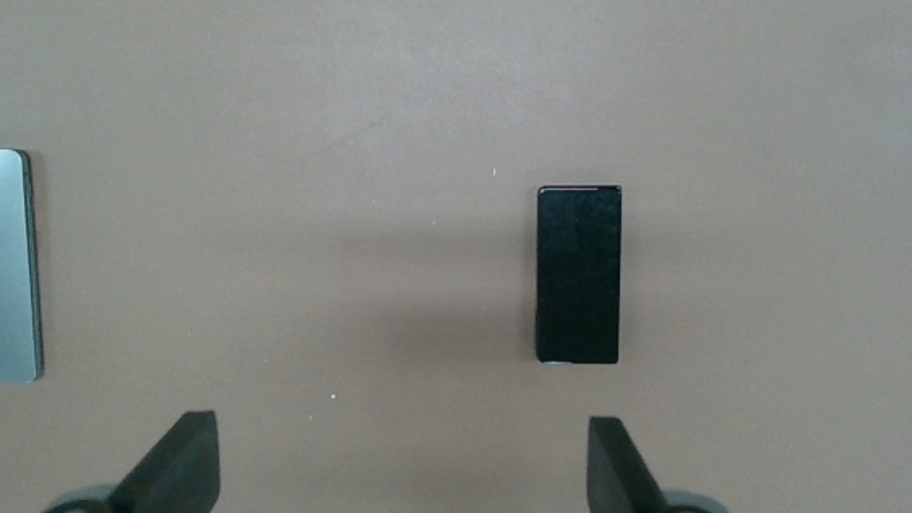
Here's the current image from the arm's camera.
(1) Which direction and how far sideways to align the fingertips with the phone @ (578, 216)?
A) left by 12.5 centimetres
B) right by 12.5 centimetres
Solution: B)
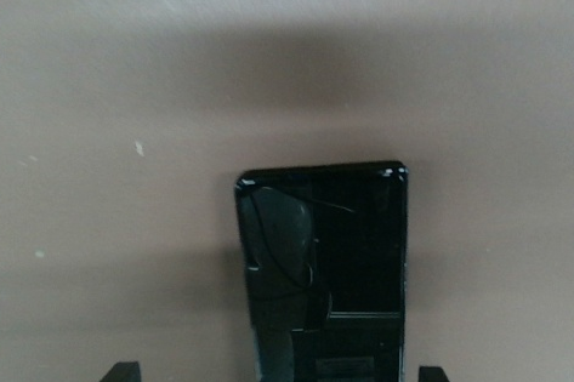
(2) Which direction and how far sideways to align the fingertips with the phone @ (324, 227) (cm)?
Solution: right by 1.5 centimetres
